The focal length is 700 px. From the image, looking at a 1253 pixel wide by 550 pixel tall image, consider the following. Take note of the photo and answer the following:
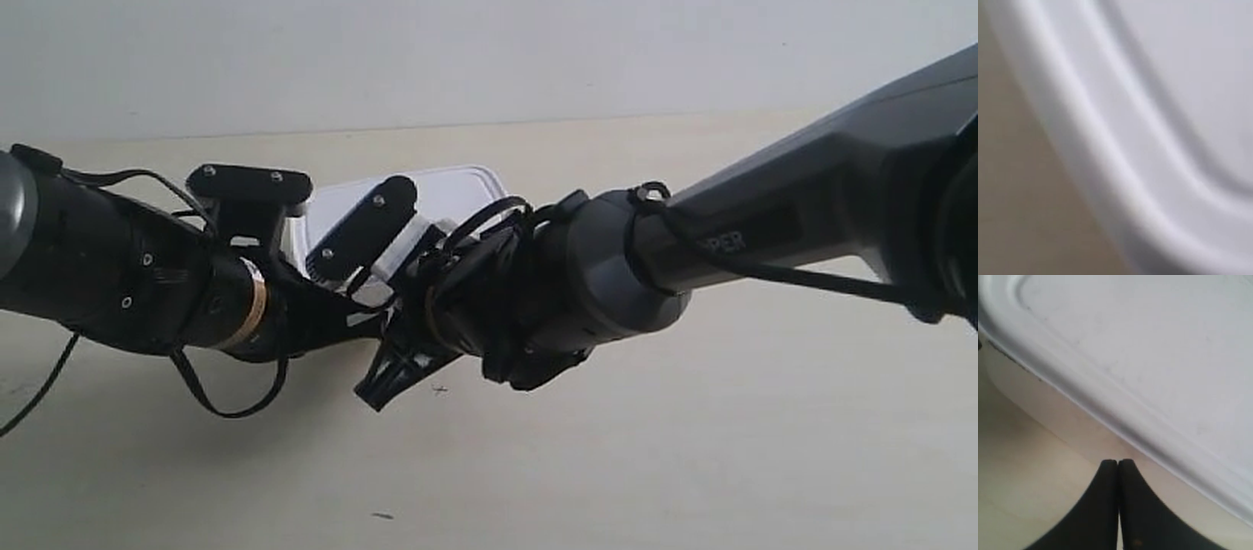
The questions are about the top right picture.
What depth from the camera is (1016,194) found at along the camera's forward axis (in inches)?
6.20

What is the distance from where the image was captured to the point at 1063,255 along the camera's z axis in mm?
152

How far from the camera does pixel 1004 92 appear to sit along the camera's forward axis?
16.7cm

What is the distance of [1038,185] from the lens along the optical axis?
158 millimetres

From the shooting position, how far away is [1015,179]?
159mm

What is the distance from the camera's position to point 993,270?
0.151m

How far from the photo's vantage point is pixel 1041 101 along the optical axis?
16.5 cm

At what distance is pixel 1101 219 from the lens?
152 mm

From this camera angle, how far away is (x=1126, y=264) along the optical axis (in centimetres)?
15.0
